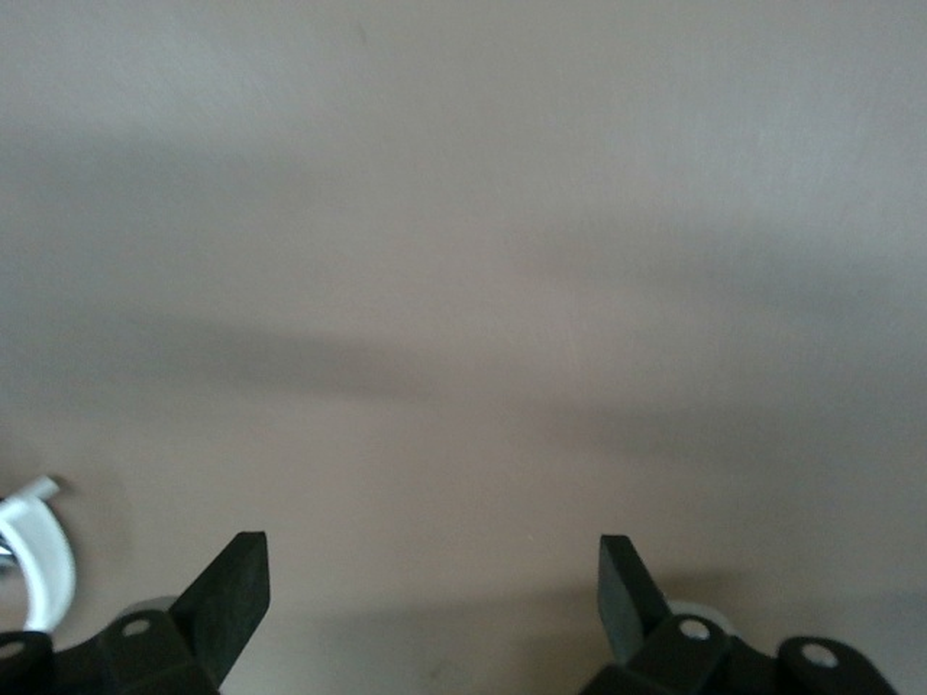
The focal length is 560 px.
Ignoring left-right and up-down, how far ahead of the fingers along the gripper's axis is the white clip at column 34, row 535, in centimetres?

About 15.6 cm, forward only.

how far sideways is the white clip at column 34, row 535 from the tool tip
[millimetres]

I'd say 243 mm to the left.

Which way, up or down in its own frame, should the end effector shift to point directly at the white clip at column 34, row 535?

Move the gripper down.

